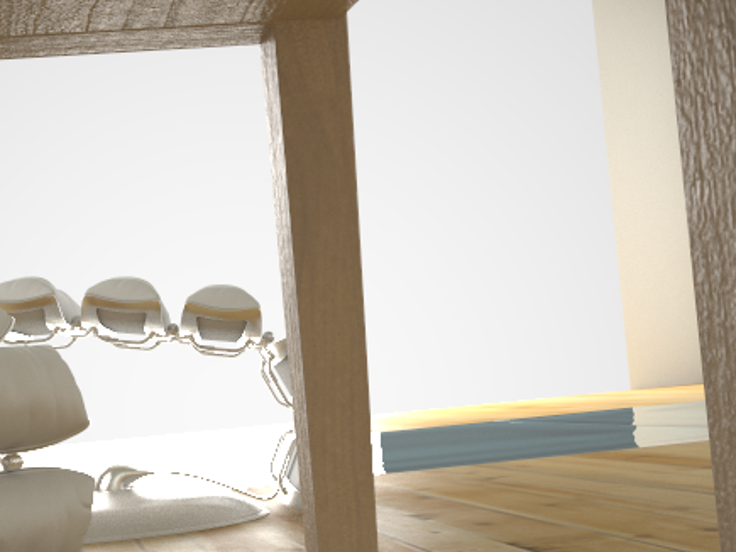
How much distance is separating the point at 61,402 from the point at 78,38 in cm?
122

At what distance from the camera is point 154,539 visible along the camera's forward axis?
2.29 metres

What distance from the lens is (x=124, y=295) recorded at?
235cm

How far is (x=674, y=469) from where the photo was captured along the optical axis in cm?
277

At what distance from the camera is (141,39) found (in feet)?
2.30

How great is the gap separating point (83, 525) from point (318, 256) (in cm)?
126

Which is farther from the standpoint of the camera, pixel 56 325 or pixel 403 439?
pixel 403 439

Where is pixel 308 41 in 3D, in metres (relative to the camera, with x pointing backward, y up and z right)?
(-0.70, 0.11, -0.03)

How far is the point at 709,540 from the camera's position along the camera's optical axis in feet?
5.65

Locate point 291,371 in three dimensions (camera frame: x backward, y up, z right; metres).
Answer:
(-0.73, -0.05, -0.04)

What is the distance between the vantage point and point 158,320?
2373 millimetres

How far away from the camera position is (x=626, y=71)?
901 centimetres

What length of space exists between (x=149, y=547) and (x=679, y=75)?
1.92 metres

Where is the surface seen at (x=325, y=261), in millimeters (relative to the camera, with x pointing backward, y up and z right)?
(-705, 7, -20)

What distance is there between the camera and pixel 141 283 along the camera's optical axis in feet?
7.80

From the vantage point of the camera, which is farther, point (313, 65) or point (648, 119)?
point (648, 119)

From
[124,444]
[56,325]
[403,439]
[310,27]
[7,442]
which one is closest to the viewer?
[310,27]

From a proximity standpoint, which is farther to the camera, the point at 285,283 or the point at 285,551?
the point at 285,551

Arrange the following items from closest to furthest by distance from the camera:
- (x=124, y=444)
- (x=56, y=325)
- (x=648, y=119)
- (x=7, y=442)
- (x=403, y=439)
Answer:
1. (x=7, y=442)
2. (x=56, y=325)
3. (x=403, y=439)
4. (x=124, y=444)
5. (x=648, y=119)

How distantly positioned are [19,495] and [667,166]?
762 centimetres

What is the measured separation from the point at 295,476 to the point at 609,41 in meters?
6.92

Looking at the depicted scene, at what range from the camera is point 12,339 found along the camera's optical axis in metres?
2.67

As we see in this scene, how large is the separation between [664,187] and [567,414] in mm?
3342
